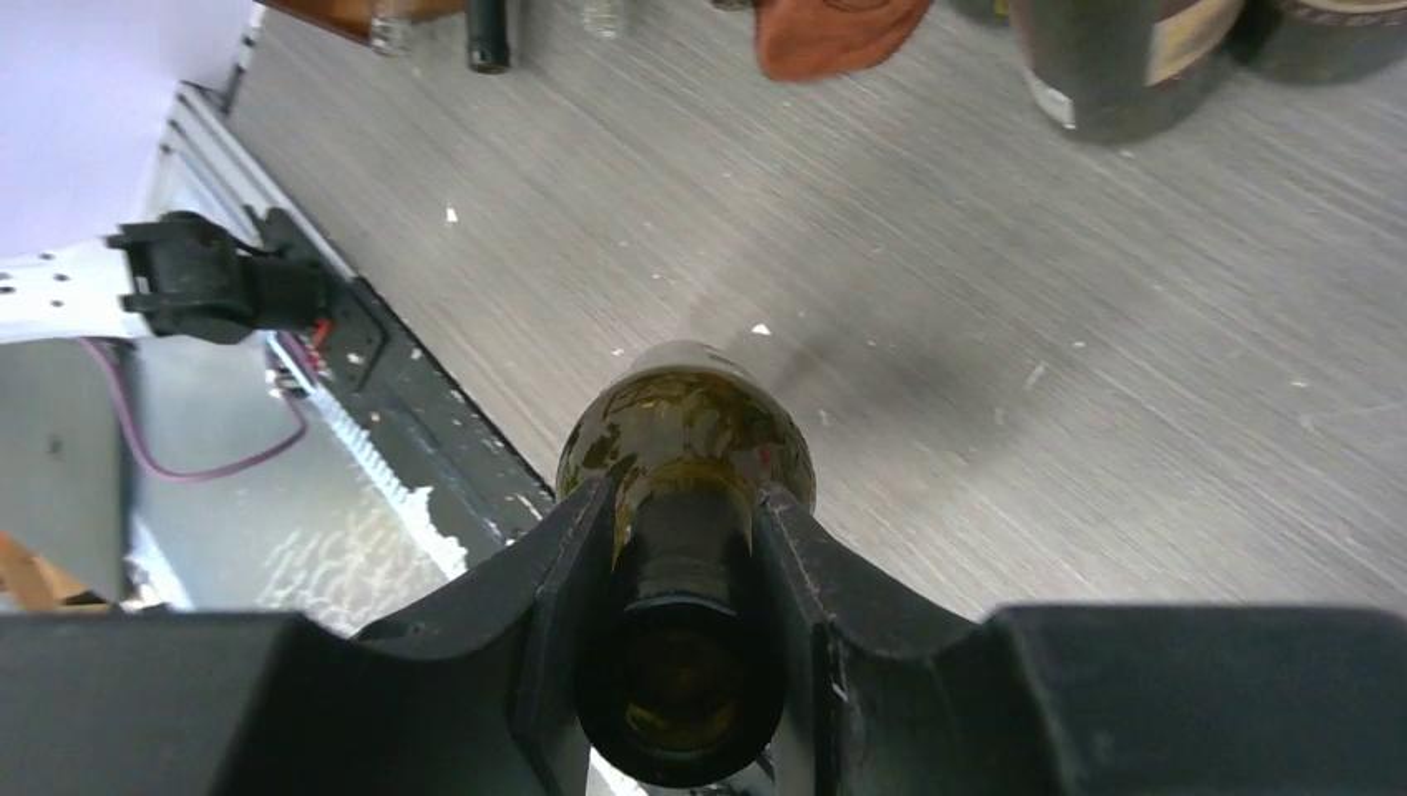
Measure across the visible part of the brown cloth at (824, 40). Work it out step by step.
Physical span ≈ 8.1 cm
Opposite edges: (757, 40), (905, 40)
Span in pixels = 905 - 757 = 148 px
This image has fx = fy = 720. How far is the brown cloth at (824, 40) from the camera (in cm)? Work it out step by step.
Distance from the camera = focal length * physical span / span in pixels = 720 * 8.1 / 148 = 39.4 cm
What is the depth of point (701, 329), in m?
0.456
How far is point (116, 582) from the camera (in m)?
0.867
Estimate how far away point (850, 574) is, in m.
0.092
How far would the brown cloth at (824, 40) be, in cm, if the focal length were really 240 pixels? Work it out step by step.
Distance from the camera = focal length * physical span / span in pixels = 240 * 8.1 / 148 = 13.1 cm
